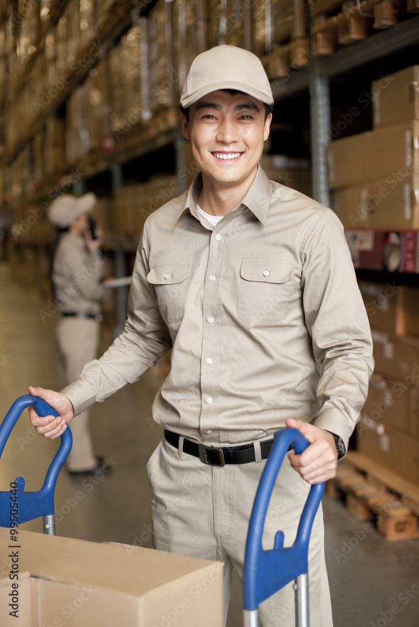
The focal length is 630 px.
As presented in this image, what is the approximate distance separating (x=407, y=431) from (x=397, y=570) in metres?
0.70

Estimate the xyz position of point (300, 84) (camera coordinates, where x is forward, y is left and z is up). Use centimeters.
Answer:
(363, -52, 132)

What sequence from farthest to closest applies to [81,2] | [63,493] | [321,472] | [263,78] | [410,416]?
1. [81,2]
2. [63,493]
3. [410,416]
4. [263,78]
5. [321,472]

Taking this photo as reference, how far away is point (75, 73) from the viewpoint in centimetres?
852

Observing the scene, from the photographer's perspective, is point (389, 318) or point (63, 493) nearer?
point (389, 318)

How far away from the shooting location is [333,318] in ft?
4.99

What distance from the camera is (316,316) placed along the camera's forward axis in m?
1.57

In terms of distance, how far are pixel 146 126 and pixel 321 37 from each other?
10.3ft

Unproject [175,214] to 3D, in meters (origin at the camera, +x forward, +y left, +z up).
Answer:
(1.82, 0.10, 0.29)

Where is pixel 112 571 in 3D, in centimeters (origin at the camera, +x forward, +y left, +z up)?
(122, 19, -50)

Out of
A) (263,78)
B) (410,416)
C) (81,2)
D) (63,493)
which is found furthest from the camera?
(81,2)

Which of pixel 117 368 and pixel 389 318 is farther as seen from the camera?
pixel 389 318

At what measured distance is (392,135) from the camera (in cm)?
304

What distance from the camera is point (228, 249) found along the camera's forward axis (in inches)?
66.1

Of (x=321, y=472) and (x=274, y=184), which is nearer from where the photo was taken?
(x=321, y=472)

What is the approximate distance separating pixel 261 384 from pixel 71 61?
27.2 ft

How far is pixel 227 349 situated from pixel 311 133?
2.35 metres

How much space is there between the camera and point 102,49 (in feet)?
23.4

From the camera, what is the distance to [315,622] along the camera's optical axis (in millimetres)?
1622

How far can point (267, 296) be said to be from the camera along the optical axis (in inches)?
63.2

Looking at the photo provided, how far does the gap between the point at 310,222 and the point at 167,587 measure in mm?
911

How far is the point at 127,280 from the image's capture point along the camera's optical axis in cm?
484

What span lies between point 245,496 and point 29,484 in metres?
3.02
